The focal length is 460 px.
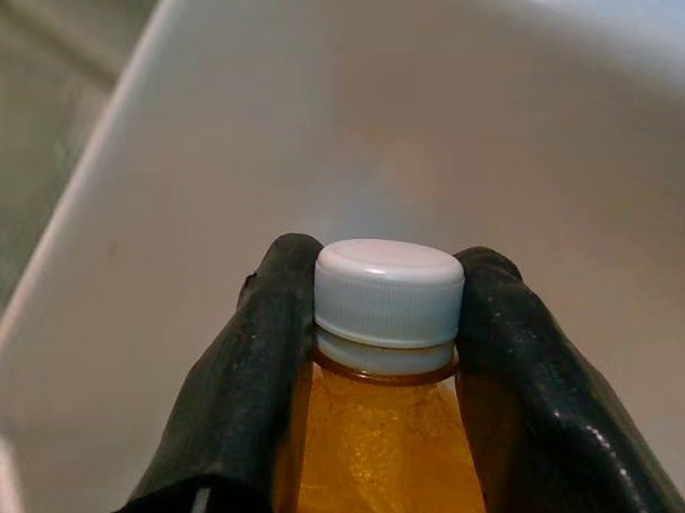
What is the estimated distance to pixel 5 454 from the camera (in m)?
0.152

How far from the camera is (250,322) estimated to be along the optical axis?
6.6cm

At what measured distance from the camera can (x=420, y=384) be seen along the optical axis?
78 mm

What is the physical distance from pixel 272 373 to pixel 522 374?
3.3 centimetres

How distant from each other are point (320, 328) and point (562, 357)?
0.037 meters

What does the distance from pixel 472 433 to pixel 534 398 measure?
0.82 inches

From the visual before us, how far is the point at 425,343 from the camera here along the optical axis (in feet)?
0.248

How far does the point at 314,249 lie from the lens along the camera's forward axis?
0.090 meters

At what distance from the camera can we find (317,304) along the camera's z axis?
0.255 feet

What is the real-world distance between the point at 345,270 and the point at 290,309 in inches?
0.45

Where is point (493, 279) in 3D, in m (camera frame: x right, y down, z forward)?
(0.026, 0.004, 0.078)

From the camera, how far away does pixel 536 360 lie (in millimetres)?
61

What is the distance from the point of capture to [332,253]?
0.264 ft

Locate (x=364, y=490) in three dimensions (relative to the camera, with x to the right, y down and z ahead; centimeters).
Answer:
(0.4, 4.5, 8.7)

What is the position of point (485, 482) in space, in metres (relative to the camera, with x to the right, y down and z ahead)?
(0.023, 0.036, 0.072)

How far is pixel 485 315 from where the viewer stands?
7.2 centimetres
